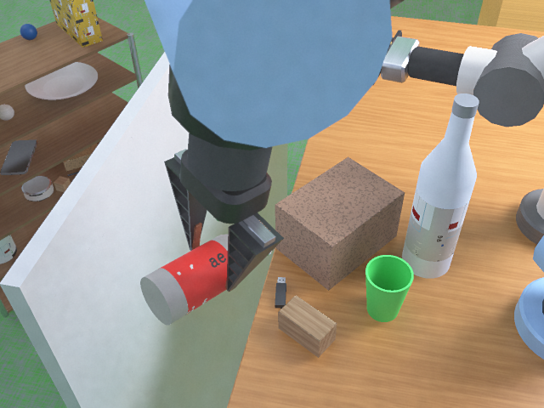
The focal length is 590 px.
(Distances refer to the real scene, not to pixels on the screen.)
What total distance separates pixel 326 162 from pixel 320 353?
41.2 cm

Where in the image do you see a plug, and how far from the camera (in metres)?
(280,293), 0.868 metres

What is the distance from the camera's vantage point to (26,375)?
5.563ft

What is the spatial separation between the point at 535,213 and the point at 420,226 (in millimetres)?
243

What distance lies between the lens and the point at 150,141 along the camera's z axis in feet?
2.609

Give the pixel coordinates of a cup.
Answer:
[389, 279]

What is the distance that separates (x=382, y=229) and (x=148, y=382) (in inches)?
17.23

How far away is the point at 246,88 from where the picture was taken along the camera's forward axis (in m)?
0.279

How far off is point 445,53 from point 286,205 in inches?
12.55

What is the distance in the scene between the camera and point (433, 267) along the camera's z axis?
87.4cm

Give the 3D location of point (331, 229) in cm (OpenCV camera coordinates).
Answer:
(8.6, 3.7, 83.3)

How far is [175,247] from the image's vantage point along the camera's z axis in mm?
960

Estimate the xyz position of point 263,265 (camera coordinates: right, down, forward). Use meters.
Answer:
(-0.027, 0.188, 1.787)

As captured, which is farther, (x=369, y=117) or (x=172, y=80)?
(x=369, y=117)

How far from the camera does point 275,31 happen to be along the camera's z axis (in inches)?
10.38

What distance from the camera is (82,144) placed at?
1775mm

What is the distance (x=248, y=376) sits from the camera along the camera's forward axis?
78.1 centimetres

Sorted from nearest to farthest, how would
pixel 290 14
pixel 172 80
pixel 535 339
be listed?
pixel 290 14 < pixel 172 80 < pixel 535 339

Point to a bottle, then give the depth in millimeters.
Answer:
[442,195], 773 millimeters

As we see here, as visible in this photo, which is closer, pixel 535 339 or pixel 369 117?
pixel 535 339
